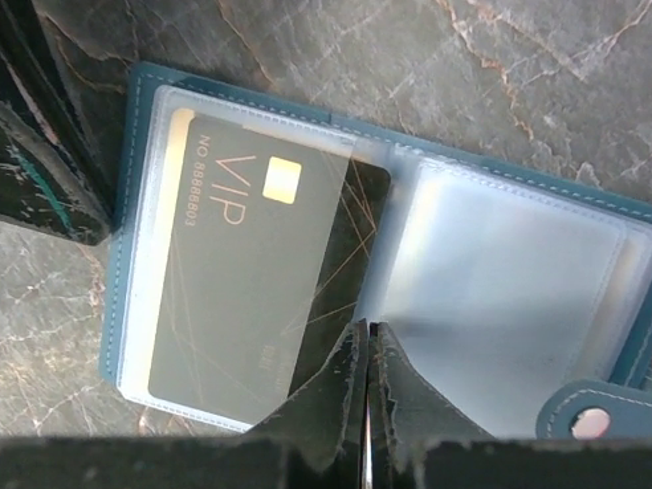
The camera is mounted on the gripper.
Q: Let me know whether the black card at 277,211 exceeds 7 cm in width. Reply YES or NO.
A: NO.
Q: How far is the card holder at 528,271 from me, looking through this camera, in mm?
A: Somewhere near 144 mm.
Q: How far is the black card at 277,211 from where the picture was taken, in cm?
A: Maybe 14.8 cm.
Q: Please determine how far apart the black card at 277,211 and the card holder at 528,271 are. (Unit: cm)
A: Straight line: 6.6 cm.
